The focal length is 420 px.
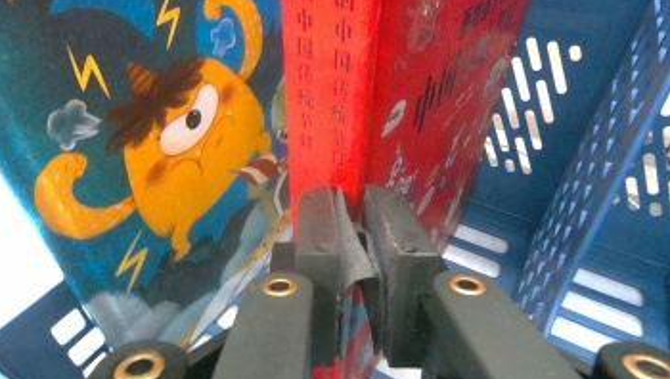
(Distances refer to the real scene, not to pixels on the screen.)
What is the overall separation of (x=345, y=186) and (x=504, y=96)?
199 mm

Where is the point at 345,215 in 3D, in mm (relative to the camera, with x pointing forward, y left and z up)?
(91, -2, -6)

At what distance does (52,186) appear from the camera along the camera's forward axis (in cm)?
13.0

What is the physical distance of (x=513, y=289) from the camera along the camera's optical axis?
0.27 m

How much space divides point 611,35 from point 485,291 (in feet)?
0.68

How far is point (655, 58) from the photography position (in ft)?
0.47

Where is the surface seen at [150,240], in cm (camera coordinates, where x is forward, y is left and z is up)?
(17.4, 8.0, -2.2)

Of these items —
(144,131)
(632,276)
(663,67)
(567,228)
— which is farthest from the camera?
(632,276)

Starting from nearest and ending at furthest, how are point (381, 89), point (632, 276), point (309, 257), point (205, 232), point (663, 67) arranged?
point (309, 257), point (381, 89), point (663, 67), point (205, 232), point (632, 276)

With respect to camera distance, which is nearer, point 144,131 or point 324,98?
point 324,98

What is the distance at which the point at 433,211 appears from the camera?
0.20 m

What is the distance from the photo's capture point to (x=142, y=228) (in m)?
0.17

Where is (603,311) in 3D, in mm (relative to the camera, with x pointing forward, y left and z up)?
(263, -164, -75)

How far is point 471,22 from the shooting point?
0.457ft

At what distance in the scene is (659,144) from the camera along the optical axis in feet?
0.77

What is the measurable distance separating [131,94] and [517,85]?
210mm

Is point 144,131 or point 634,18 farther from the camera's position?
point 634,18

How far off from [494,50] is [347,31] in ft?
0.42

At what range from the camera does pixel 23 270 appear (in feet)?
0.87

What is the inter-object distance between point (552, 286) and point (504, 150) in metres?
0.14

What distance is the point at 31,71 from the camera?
11.3cm

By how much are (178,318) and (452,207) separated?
165 mm

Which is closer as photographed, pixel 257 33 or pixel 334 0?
pixel 334 0
